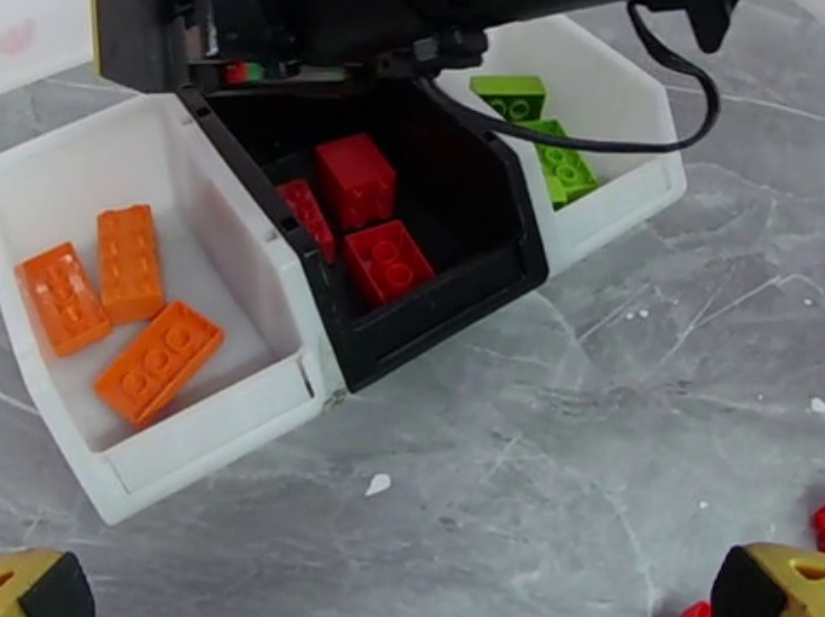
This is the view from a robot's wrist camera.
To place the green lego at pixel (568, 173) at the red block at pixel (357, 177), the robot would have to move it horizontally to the left in the image.
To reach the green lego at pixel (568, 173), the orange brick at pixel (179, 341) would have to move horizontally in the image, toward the right.
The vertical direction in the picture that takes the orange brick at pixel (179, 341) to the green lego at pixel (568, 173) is up.
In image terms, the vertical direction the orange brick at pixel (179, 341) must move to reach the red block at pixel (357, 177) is up.
